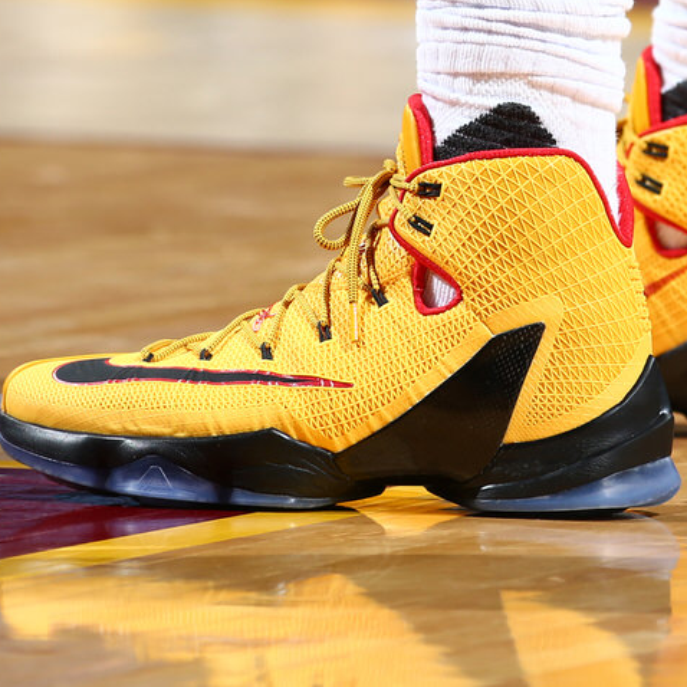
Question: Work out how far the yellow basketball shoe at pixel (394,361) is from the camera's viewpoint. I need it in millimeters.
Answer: 1343

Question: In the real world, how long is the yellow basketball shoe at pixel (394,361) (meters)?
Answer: 0.315

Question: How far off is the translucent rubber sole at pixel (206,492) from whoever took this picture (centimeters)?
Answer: 135.0

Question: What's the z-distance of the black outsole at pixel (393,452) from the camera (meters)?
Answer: 1.348

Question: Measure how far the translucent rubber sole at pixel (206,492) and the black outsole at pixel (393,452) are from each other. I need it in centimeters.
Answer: 9.3

